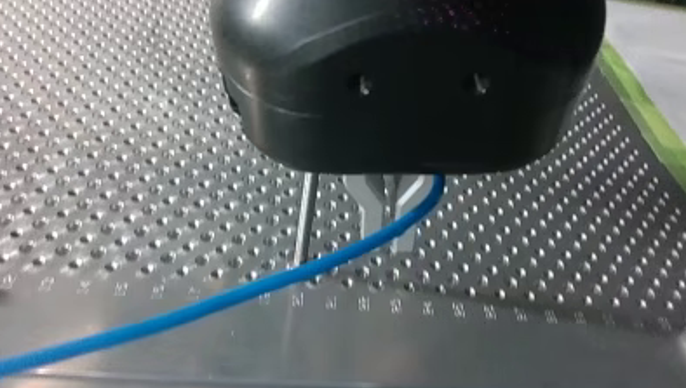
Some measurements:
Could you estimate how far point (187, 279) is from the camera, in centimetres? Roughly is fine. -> 31 centimetres.
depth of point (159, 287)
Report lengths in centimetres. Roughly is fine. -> 30 centimetres.
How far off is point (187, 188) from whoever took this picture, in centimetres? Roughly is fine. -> 37 centimetres.
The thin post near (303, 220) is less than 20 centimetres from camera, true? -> No.
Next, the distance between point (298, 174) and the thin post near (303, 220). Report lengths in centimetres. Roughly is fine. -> 10 centimetres.
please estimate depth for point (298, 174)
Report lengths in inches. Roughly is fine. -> 16 inches.
